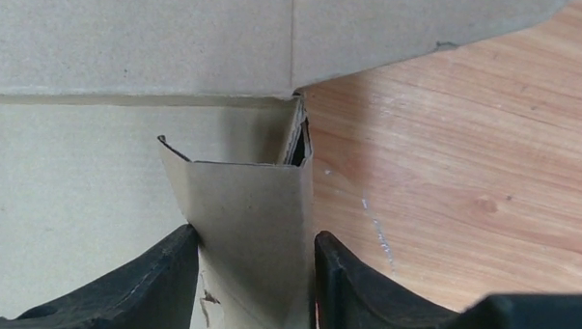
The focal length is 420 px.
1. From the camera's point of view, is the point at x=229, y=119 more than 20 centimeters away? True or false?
false
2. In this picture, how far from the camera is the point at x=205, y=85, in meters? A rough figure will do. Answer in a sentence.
From where the picture was taken, the point at x=205, y=85 is about 0.16 meters away.
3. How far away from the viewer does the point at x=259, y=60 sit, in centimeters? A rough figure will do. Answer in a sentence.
Along the camera's viewing axis, the point at x=259, y=60 is 15 centimeters out.
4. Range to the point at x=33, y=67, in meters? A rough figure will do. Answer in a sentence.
The point at x=33, y=67 is at a depth of 0.16 meters.
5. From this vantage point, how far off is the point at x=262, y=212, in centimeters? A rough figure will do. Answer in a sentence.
The depth of the point at x=262, y=212 is 12 centimeters.
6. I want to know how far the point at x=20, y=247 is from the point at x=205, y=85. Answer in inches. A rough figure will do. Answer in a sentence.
The actual distance between the point at x=20, y=247 and the point at x=205, y=85 is close to 5 inches.
